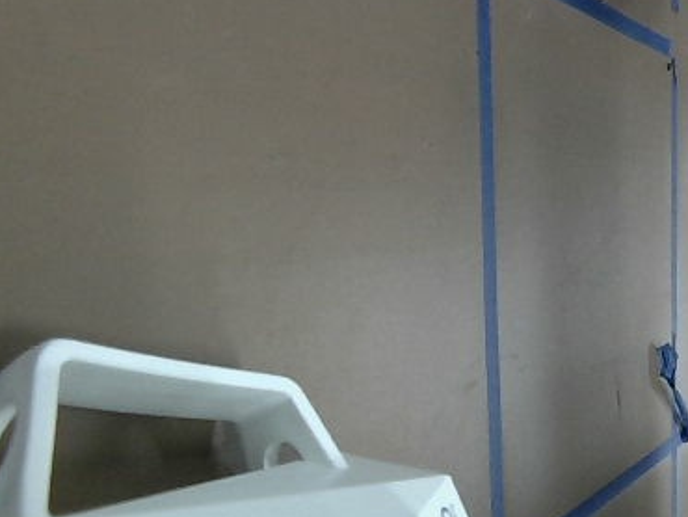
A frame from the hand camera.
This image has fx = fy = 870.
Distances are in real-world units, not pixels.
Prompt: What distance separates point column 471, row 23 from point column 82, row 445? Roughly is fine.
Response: About 0.21 m.

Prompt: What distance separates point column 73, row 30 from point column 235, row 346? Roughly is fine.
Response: About 0.08 m.

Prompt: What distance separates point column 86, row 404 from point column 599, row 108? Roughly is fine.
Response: About 0.31 m.

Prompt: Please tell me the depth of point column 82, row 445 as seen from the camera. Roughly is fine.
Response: About 0.19 m.

